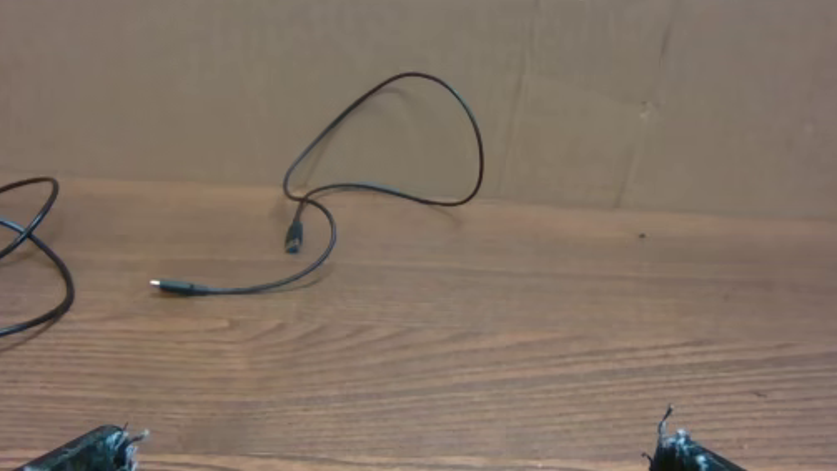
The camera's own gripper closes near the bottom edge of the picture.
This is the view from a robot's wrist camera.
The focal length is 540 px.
### L/R offset to the small plug at (293, 237) from the tips?
1: right by 10.0 centimetres
2: left by 10.0 centimetres
2: left by 10.0 centimetres

### How much more must the gripper move forward for its fingers to be level with the small plug at (293, 237)?
1: 3.9 centimetres
2: 8.4 centimetres
3: 18.1 centimetres
4: 39.3 centimetres
4: 39.3 centimetres

